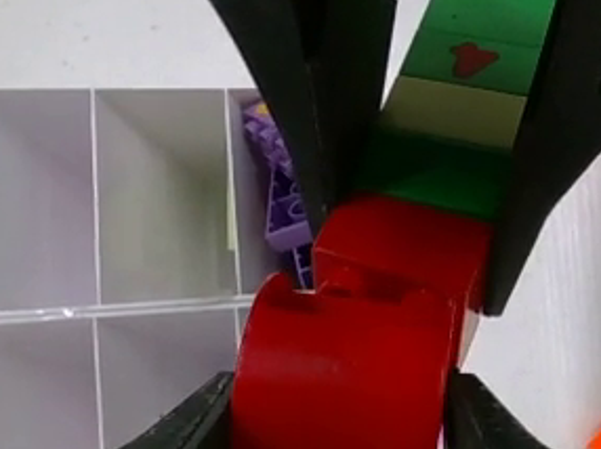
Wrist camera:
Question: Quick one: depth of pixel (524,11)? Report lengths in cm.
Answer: 20.8 cm

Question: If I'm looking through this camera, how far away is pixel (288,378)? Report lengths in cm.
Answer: 12.2 cm

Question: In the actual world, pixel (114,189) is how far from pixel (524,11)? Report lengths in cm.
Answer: 20.1 cm

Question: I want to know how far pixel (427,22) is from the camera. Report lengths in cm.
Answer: 21.0 cm

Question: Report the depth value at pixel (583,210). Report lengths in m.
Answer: 0.390 m

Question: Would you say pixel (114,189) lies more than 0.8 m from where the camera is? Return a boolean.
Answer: false

